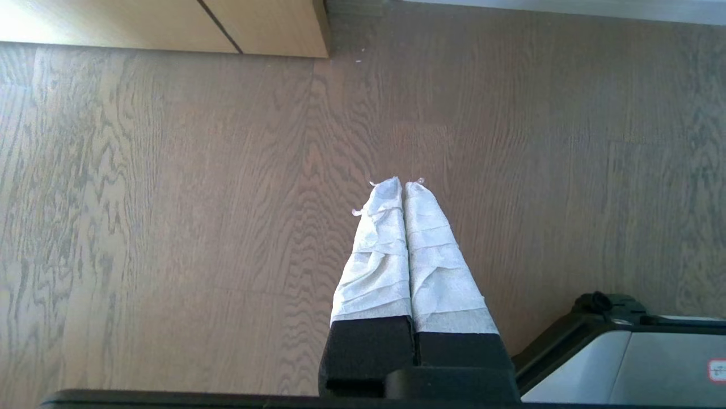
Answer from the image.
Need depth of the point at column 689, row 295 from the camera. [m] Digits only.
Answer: 0.645
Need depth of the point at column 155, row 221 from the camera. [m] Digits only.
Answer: 0.689
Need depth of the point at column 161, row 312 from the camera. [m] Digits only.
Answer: 0.677
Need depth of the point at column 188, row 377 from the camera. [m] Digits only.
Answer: 0.667
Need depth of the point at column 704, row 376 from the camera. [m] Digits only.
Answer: 0.427
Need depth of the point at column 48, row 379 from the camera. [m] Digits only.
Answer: 0.677
